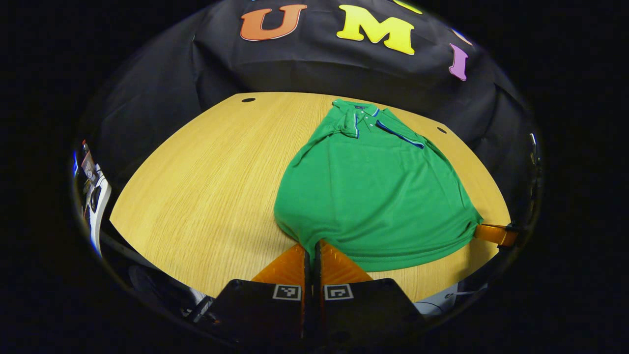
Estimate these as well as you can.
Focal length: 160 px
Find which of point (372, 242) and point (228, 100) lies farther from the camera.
Point (228, 100) is the farther one.

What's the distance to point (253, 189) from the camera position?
Close to 214 mm.

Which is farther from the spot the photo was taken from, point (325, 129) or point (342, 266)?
My answer is point (325, 129).

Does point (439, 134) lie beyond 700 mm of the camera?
no

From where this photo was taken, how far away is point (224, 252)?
145 mm.

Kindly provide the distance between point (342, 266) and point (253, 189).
About 168 mm apart.

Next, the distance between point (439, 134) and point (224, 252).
That's roughly 722 mm.

